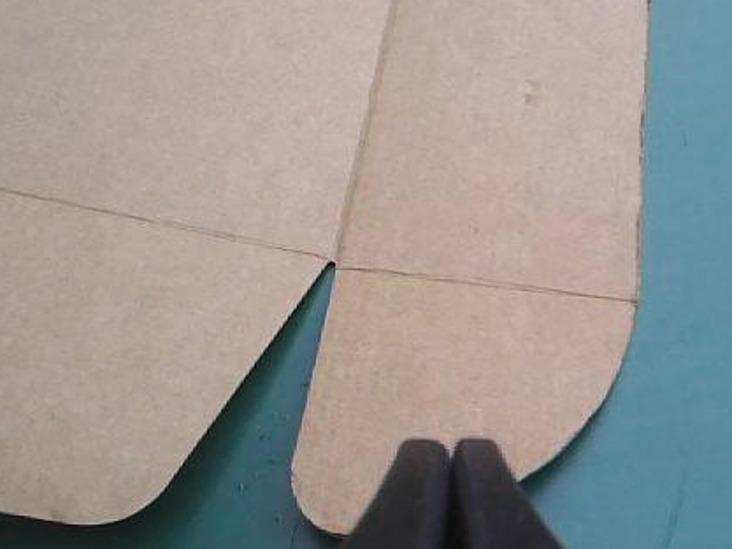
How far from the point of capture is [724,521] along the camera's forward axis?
0.24 meters

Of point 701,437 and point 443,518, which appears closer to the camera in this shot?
point 443,518

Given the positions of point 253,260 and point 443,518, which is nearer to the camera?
point 443,518

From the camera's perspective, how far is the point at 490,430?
0.26m

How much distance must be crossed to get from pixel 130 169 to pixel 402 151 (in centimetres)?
9.6

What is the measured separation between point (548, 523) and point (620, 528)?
0.02 m

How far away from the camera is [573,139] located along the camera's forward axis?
12.32 inches

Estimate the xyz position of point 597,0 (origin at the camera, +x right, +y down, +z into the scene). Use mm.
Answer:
(94, -112, 349)

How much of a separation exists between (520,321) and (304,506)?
3.47 inches

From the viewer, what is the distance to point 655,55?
1.092 ft

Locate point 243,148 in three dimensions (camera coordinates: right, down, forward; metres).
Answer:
(-0.044, -0.046, 0.318)

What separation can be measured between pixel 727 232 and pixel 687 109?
0.182ft

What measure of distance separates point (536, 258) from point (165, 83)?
0.510 ft

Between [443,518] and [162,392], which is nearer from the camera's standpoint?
[443,518]

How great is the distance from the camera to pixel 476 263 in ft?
0.95

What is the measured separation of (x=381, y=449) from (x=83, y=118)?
16.8cm

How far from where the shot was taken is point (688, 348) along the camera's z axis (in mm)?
269

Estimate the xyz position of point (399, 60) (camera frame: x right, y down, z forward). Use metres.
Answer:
(0.013, -0.083, 0.337)

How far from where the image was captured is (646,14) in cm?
34.4

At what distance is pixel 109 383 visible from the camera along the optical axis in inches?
10.76

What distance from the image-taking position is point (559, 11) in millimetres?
347
